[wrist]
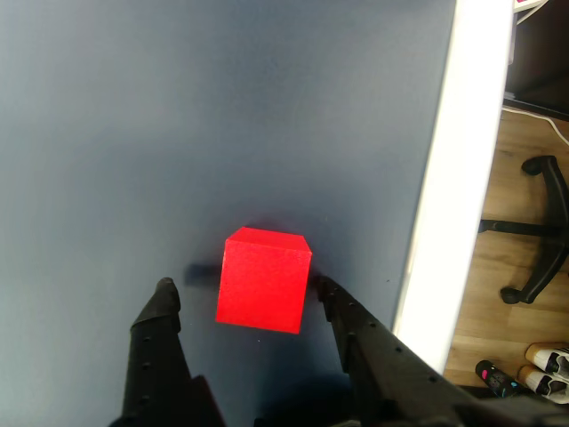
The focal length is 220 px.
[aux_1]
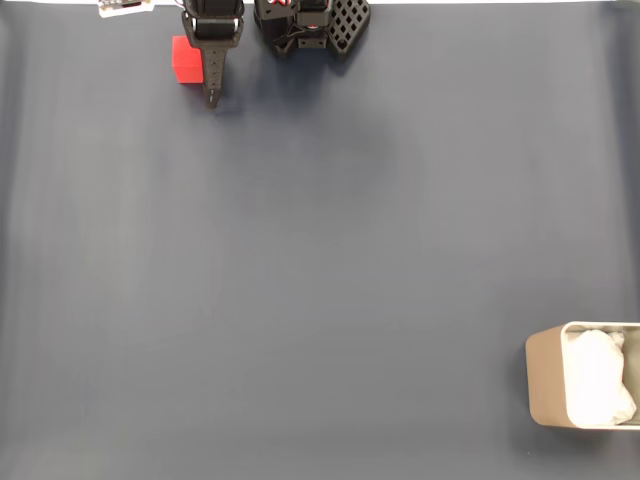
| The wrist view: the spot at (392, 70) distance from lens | 125mm |
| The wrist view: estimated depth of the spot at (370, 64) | 124mm |
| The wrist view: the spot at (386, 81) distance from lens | 125mm |
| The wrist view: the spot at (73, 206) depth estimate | 124mm |
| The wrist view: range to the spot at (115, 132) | 122mm |
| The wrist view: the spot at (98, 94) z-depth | 120mm |
